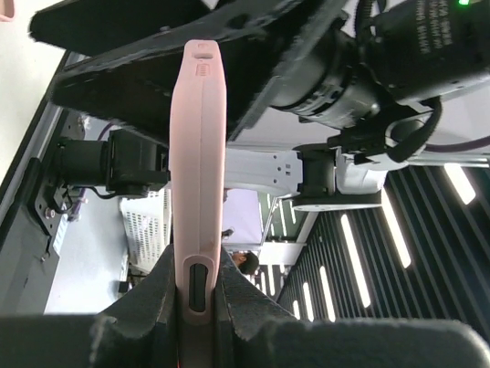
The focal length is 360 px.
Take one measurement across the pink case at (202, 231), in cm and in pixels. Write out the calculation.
True size ≈ 1.2 cm
Edge pixels: (173, 231), (220, 231)
Apparent size = 220 − 173 = 47 px
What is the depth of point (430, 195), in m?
2.739
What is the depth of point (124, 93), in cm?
14.9
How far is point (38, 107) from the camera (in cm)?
42.5
